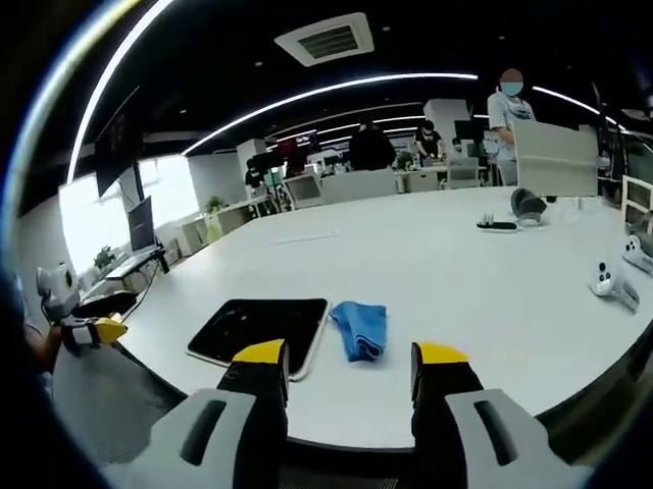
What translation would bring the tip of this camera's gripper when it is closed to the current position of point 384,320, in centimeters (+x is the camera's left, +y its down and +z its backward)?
(-4.5, 4.1, -13.0)

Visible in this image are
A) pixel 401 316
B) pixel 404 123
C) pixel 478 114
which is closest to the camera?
pixel 401 316

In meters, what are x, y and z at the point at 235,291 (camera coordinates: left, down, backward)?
(0.241, 0.107, -0.440)

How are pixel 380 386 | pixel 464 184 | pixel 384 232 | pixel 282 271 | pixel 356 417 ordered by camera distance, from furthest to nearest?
pixel 464 184 > pixel 384 232 > pixel 282 271 > pixel 380 386 > pixel 356 417

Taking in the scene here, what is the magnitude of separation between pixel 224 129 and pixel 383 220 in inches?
221.66

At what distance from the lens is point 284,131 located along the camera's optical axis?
584.8 cm

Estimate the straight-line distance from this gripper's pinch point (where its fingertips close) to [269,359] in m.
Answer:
0.064

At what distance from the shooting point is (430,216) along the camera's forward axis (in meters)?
0.677

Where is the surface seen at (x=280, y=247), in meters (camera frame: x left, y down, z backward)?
(0.198, 0.006, -0.686)

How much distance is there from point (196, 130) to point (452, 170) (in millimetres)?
5321

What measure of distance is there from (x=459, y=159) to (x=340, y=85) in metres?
2.859

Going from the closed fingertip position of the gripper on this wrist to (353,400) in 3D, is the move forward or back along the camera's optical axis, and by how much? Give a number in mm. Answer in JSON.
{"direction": "forward", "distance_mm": 43}

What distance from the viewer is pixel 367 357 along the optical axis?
219 mm

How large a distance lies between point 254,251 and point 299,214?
1.714ft

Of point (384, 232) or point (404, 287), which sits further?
point (384, 232)

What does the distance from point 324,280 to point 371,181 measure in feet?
3.148

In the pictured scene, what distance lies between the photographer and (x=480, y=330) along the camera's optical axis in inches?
8.14

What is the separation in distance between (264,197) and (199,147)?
9.897ft

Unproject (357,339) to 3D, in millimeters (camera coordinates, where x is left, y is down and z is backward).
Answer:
(-18, 97, -203)

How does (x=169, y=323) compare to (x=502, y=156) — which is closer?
(x=169, y=323)

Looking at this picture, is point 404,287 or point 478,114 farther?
point 478,114

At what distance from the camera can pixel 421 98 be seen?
458.4cm

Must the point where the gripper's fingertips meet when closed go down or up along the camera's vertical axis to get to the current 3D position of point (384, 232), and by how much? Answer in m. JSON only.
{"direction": "up", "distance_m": 0.091}

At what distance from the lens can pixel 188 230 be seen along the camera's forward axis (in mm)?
4020

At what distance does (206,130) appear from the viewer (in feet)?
12.938

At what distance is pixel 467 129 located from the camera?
10.845ft

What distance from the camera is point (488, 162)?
3.133 meters
